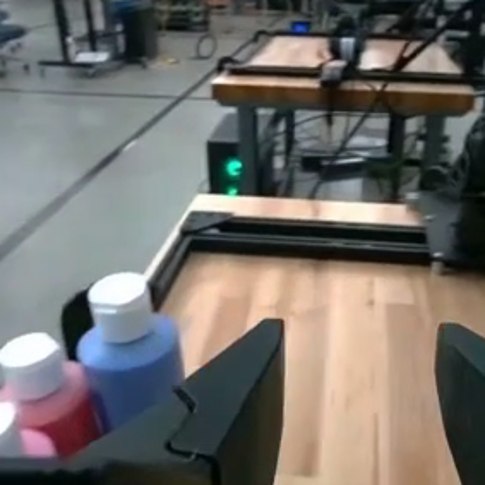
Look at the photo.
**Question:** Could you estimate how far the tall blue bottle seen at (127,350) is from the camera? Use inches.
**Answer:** roughly 10.5 in

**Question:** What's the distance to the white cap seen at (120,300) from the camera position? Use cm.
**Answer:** roughly 26.0 cm

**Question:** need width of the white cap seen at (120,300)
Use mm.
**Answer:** roughly 27 mm

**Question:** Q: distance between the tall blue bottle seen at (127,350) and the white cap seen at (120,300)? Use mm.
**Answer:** roughly 25 mm

